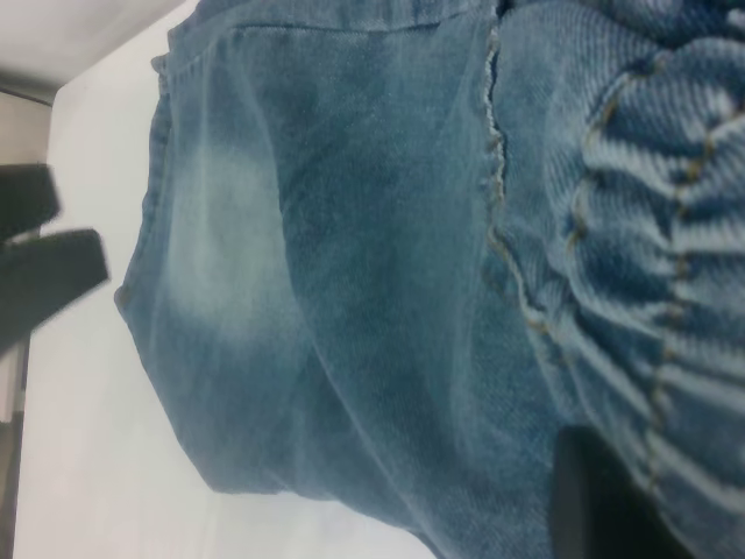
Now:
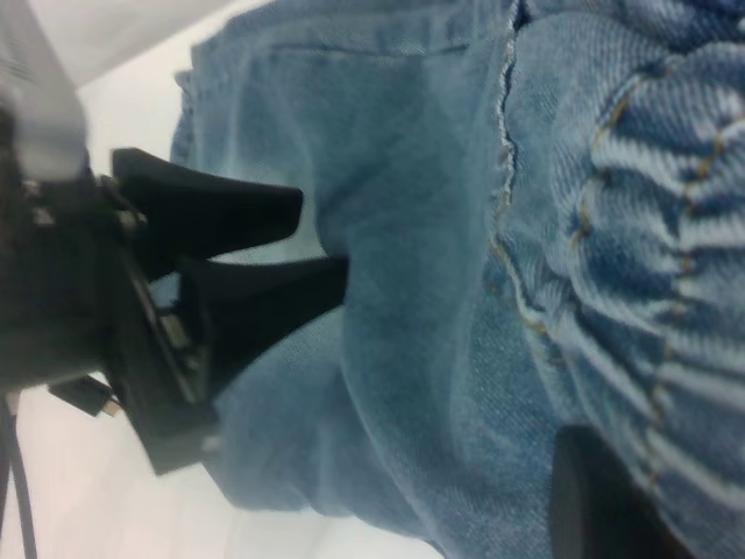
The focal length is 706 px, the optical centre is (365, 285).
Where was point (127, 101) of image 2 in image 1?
[113, 91]
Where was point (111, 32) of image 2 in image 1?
[97, 21]
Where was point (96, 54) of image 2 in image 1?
[84, 45]
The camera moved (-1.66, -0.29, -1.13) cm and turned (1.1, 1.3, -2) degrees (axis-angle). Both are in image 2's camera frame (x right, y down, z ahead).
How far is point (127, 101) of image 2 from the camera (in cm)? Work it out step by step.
Match in image 1: (113, 91)
Lens distortion: small
With the camera's turn undone = (113, 91) rotated by (-1.1, -1.3, 2) degrees = (103, 95)
Shift in x = 103 - 127 = -24 px
Pixels from centre = 103 - 365 = -262 px
Depth = (focal length * move right - pixels from centre * move ahead) / shift = (706 * (-1.66) - (-262) * (-1.13)) / (-24) = (-1171.96 - 296.06) / (-24) = -1468.02 / (-24) = 61.2 cm
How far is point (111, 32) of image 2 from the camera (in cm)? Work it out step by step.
Match in image 1: (97, 21)
Lens distortion: small
With the camera's turn undone = (97, 21) rotated by (-1.1, -1.3, 2) degrees = (90, 25)
Shift in x = 90 - 111 = -21 px
Pixels from centre = 90 - 365 = -275 px
Depth = (focal length * move right - pixels from centre * move ahead) / shift = (706 * (-1.66) - (-275) * (-1.13)) / (-21) = (-1171.96 - 310.75) / (-21) = -1482.71 / (-21) = 70.6 cm
